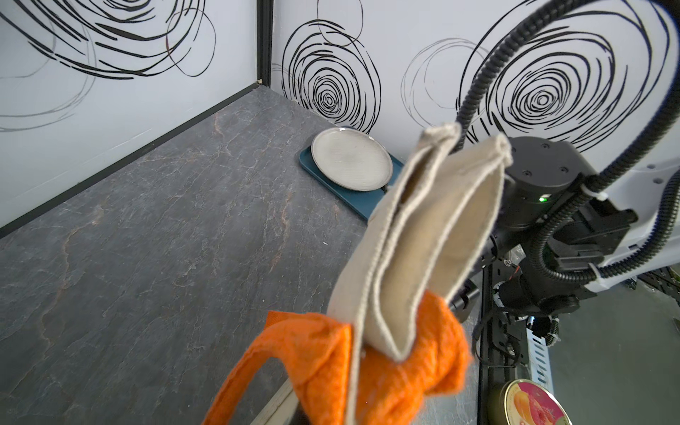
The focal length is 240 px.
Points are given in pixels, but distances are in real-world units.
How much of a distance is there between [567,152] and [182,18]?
24.87 inches

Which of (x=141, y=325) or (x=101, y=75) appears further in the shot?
(x=101, y=75)

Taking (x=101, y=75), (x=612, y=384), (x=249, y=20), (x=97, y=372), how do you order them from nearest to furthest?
1. (x=97, y=372)
2. (x=101, y=75)
3. (x=612, y=384)
4. (x=249, y=20)

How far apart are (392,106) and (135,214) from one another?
60.7 cm

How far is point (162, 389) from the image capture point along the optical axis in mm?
282

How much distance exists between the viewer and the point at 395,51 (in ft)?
1.851

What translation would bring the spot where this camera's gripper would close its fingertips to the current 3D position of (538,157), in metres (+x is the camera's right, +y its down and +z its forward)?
(0.168, -0.095, 0.104)

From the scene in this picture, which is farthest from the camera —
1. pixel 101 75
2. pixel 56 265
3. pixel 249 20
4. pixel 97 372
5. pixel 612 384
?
pixel 249 20

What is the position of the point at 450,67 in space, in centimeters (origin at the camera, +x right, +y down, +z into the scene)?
(25.5, -31.1, 53.5)

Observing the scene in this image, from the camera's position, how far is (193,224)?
0.407 m

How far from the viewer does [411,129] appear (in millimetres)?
656

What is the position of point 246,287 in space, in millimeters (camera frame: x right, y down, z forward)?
(-143, 106, 371)

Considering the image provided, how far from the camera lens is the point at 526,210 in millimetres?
201

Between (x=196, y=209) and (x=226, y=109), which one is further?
(x=226, y=109)

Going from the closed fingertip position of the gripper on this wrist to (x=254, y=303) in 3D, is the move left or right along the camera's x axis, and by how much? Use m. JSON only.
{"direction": "left", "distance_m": 0.127}

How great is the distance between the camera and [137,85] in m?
0.437

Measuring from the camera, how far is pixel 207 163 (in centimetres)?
48.6

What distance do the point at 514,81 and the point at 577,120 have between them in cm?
15.2

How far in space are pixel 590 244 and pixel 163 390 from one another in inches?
19.39

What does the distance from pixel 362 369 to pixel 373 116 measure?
2.280ft

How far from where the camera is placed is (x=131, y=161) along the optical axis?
17.57 inches

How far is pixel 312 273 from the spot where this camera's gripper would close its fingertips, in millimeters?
323

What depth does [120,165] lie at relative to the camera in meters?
0.439

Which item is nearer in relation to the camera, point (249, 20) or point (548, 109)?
point (548, 109)

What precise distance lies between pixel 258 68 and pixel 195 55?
0.708ft

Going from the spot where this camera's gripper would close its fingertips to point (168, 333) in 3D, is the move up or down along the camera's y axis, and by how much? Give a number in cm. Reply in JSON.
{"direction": "down", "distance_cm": 9.6}

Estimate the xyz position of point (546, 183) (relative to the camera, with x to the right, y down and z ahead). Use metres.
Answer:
(0.162, -0.022, 0.183)
